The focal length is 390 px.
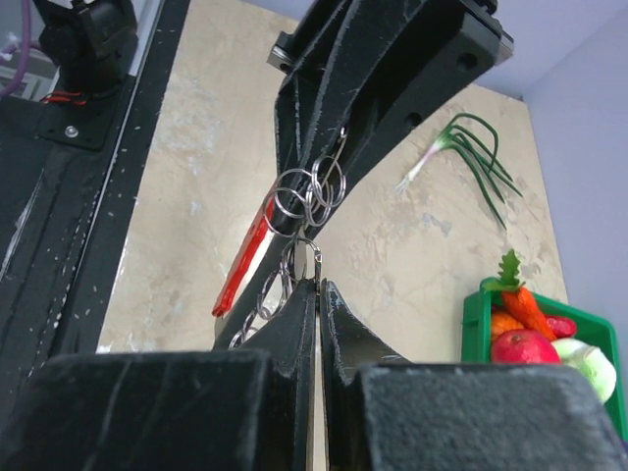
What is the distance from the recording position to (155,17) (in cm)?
58.1

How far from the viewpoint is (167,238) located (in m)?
0.468

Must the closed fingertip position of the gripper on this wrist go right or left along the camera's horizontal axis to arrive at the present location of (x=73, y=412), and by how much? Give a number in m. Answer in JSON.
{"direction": "left", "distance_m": 0.019}

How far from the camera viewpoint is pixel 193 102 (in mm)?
549

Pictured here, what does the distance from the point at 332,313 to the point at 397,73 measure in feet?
0.377

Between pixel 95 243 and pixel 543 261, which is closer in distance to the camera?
pixel 95 243

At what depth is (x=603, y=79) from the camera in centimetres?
68.3

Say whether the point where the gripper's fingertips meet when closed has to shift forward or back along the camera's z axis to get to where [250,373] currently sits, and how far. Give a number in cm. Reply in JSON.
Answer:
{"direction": "back", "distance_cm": 11.5}

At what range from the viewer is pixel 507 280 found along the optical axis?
51.0cm

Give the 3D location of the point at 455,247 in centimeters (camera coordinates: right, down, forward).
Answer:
(21.5, 1.0, 62.0)

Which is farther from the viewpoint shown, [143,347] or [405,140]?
[405,140]

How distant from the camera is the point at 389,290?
548 millimetres

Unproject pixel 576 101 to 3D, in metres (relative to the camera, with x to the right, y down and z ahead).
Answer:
(0.485, -0.266, 0.726)

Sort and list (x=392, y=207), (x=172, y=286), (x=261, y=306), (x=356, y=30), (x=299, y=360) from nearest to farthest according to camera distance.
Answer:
1. (x=299, y=360)
2. (x=356, y=30)
3. (x=261, y=306)
4. (x=172, y=286)
5. (x=392, y=207)

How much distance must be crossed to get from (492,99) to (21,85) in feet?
2.626

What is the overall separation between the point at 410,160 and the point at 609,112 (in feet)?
1.183

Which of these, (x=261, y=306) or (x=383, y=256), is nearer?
(x=261, y=306)

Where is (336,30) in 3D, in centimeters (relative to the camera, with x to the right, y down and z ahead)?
(0.6, -9.1, 16.5)

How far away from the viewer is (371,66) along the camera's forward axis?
0.511 feet

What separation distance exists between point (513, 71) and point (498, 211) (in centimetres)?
33.8

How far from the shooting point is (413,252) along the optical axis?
0.587 m

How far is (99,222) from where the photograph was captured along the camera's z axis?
0.448 meters

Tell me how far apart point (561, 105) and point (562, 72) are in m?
0.073

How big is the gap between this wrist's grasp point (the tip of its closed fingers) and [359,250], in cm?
41.0

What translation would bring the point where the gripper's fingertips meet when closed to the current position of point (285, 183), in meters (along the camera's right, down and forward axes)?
(-0.016, -0.045, 0.029)

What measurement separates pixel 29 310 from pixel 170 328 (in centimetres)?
13.7

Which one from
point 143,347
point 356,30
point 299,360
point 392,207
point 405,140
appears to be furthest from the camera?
point 405,140
